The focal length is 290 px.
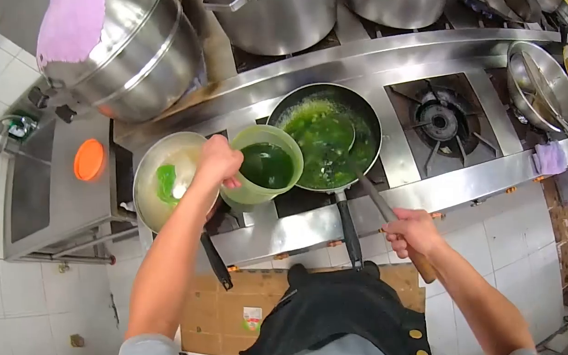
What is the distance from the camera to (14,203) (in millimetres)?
858

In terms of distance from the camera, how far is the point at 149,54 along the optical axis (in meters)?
0.603

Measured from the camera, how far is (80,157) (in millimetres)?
810

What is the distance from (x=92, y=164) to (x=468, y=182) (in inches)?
45.69

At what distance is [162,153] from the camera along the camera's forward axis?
78.3 cm

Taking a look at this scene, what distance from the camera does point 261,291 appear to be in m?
1.414

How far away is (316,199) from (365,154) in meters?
0.171

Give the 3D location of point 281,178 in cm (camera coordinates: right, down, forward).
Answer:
(-0.7, 0.1, 65.4)

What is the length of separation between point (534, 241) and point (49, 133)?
8.529 feet

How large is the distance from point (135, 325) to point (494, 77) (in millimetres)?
1134

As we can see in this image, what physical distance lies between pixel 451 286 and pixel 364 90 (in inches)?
23.84

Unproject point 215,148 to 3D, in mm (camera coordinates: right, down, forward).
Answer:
(-107, -46, 437)

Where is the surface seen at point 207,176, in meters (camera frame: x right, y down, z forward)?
(-0.111, -0.002, 0.408)

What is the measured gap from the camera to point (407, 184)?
69.8cm

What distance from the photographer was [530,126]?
65.4 centimetres

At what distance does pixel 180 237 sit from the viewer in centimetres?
36.1

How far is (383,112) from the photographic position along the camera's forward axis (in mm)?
761
